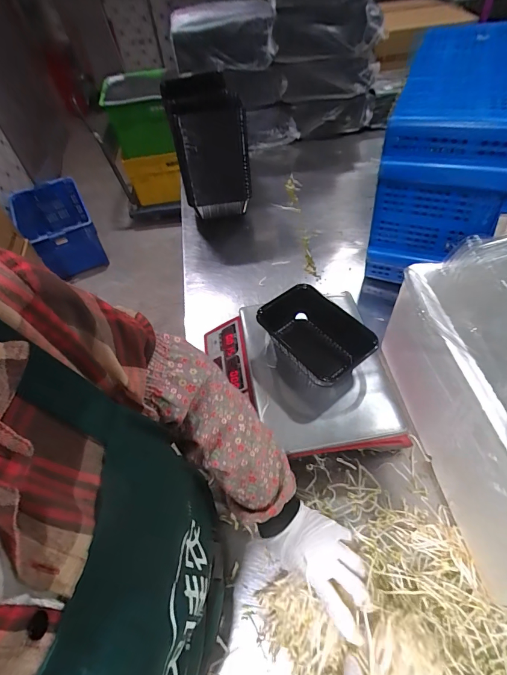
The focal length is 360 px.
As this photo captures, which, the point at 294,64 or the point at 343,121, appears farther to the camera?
the point at 343,121

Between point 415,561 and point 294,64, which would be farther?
point 294,64

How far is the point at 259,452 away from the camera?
17.77 inches

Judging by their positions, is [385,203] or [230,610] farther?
[385,203]

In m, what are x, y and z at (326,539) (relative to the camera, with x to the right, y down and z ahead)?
(0.093, 0.260, 0.459)

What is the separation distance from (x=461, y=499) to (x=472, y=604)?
0.13m

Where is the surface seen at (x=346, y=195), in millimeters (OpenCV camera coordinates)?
(285, -434, 1093)

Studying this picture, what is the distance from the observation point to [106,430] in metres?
0.28

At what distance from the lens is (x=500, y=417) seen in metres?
0.42

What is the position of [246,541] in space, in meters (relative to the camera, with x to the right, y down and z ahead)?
(-0.011, 0.313, 0.547)

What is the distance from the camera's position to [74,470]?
25.7 cm

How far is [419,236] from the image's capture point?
734 mm

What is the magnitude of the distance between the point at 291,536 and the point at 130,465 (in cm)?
27.0

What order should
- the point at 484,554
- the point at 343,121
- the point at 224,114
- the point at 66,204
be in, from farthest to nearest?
the point at 66,204, the point at 343,121, the point at 224,114, the point at 484,554

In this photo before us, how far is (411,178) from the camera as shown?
0.64 m

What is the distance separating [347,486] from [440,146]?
583 millimetres

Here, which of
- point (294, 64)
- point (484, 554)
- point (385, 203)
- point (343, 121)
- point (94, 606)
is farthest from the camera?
point (343, 121)

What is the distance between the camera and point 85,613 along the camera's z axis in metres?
0.23

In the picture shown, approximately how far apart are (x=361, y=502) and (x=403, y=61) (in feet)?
4.95

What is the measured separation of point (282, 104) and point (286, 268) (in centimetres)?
63.4

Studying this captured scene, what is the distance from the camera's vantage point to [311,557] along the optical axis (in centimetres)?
44.2

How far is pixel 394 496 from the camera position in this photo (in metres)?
0.57

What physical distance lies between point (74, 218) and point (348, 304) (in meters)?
2.06
